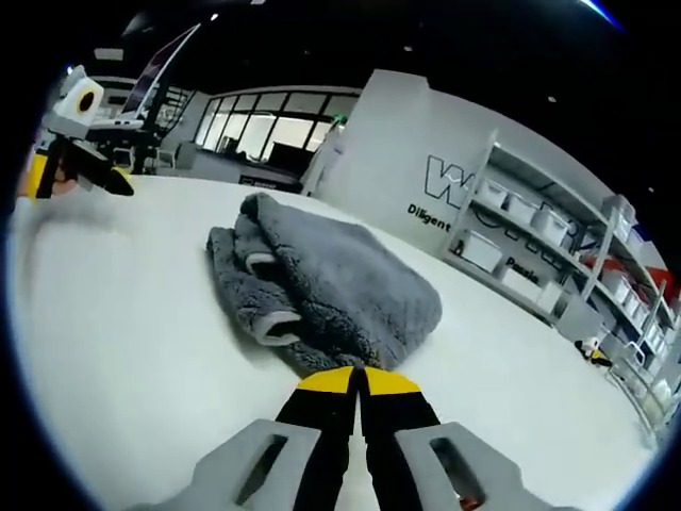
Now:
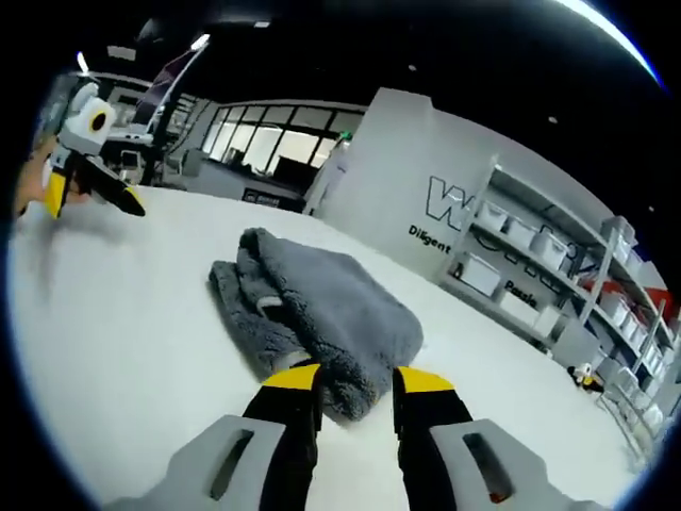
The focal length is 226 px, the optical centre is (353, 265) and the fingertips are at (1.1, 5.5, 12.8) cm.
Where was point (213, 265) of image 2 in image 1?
[210, 233]
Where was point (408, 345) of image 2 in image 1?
[423, 316]
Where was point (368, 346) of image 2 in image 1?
[373, 310]
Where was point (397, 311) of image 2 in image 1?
[413, 278]
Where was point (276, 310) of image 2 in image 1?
[267, 267]
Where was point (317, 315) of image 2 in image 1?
[312, 272]
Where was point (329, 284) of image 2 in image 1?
[332, 247]
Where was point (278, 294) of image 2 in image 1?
[271, 251]
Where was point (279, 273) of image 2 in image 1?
[273, 229]
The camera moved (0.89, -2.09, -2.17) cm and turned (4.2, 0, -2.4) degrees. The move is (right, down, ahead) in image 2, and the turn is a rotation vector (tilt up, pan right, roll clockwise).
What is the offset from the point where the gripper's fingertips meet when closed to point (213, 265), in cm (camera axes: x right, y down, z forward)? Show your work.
Match in image 1: (210, 233)
Lens distortion: too large to triangulate
Estimated depth ~ 20.2 cm
Right of the camera ~ -14.7 cm
Down from the camera ~ 0.0 cm
Offset = (right, down, depth) - fingertips = (-14.7, 0.0, 20.2) - (1.1, 5.5, 12.8) = (-15.8, -5.5, 7.4) cm
Between the fingers? no
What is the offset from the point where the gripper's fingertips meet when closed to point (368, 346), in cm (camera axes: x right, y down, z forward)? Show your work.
Match in image 1: (373, 310)
Lens distortion: small
Without the rotation = (373, 310) rotated by (-4.2, 0, 2.4) degrees = (371, 328)
Disparity in y = 328 - 346 = -18 px
Pixels from centre = 328 - 265 = 63 px
Depth = (focal length * move down - pixels from centre * move ahead) / disparity = (226 * (-2.09) - 63 * (-2.17)) / (-18) = (-472.34 - (-136.71)) / (-18) = -335.63 / (-18) = 18.6 cm
Right of the camera ~ 1.3 cm
Down from the camera ~ 7.0 cm
Offset = (right, down, depth) - fingertips = (1.3, 7.0, 18.6) - (1.1, 5.5, 12.8) = (0.2, 1.5, 5.8) cm
Between the fingers? no
